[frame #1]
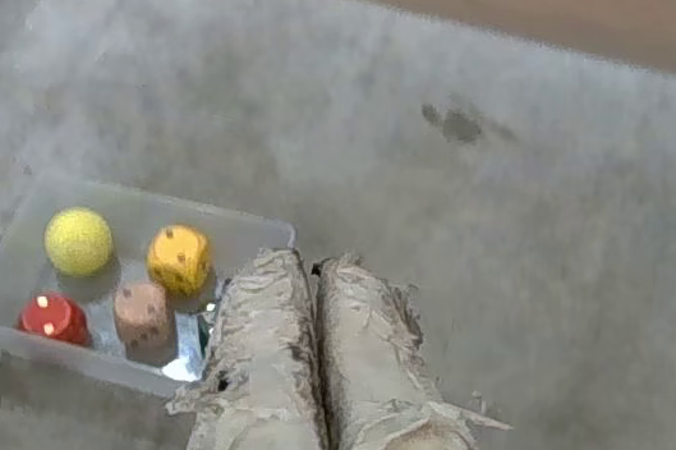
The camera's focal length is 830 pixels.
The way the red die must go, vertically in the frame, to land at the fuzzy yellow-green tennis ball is up.
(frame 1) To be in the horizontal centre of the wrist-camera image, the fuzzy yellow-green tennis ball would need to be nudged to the right.
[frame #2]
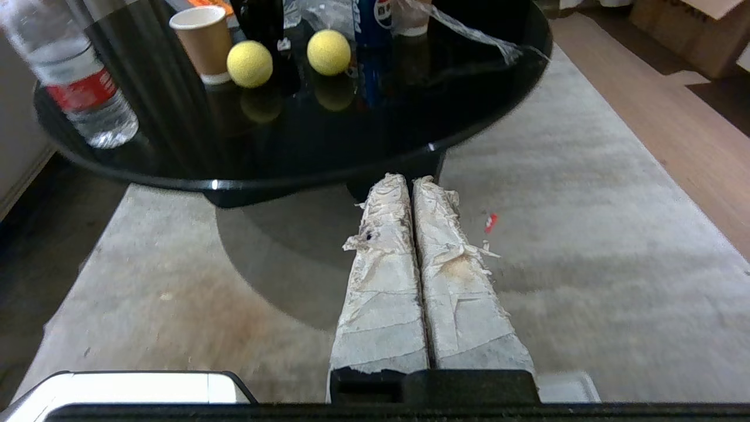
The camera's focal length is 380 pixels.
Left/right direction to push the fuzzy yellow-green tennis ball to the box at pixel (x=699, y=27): right.
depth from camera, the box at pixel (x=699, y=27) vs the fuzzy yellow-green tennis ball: farther
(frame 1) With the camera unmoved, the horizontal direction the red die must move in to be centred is right.
